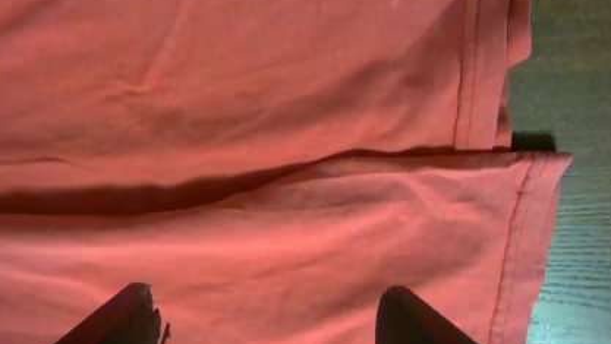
Measured from the camera, the spot at column 495, row 2 is 22 centimeters away.
Looking at the spot at column 166, row 290 and the spot at column 94, row 68, the one further back is the spot at column 166, row 290.
The camera's distance to the spot at column 28, row 240 comes out to 24 centimeters.
The camera sees the spot at column 413, row 164 at a depth of 24 centimeters.
The distance from the camera to the spot at column 554, row 243 is 26 centimeters.
The actual distance between the spot at column 166, row 290 and the spot at column 28, row 240 is close to 8 centimeters.
